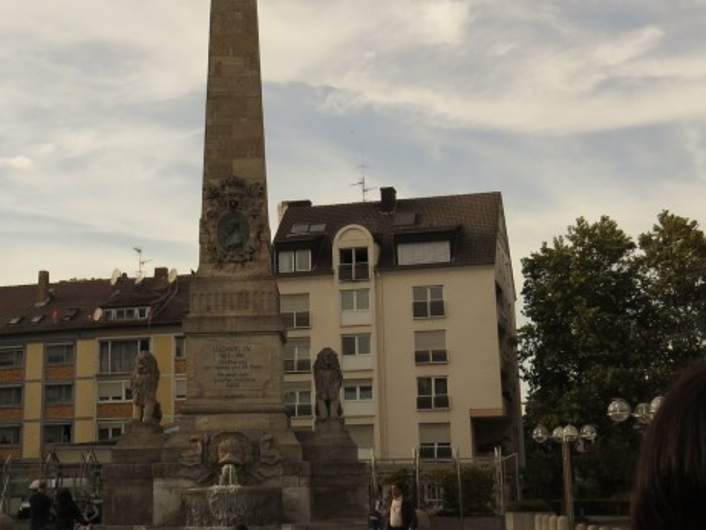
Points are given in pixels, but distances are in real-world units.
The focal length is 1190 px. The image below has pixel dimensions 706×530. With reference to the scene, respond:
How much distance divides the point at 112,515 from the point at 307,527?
4921mm

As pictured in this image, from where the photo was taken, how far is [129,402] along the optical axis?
74883 mm

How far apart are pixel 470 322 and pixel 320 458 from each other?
117 feet

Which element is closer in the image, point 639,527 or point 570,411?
point 639,527

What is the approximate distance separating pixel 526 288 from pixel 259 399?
105ft

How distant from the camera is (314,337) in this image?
65.6 m

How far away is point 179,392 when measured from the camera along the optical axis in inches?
2939

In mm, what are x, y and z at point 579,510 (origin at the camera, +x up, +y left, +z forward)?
(-10894, -10030, 55378)

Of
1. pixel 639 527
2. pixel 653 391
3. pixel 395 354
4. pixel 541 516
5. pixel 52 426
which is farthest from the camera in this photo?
pixel 52 426

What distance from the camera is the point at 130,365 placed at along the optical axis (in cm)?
7558

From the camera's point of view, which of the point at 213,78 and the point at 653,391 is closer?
the point at 213,78

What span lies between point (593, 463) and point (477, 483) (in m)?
16.7

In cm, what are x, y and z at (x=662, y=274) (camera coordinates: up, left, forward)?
(-39, -1441, 5744)

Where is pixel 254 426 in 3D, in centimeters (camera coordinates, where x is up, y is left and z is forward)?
(-391, 240, 2929)

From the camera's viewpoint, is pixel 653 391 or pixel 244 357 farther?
pixel 653 391

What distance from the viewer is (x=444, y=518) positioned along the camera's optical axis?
36218 millimetres

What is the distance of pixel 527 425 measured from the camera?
66135mm

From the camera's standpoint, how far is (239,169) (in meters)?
30.9

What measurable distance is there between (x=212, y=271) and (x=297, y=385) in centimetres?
3495

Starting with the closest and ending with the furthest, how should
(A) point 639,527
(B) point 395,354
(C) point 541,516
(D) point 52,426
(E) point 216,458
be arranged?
(A) point 639,527
(E) point 216,458
(C) point 541,516
(B) point 395,354
(D) point 52,426

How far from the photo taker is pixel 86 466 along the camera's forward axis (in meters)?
38.7

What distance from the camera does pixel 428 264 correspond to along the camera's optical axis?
65310 millimetres

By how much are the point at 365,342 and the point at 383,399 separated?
3.21 m
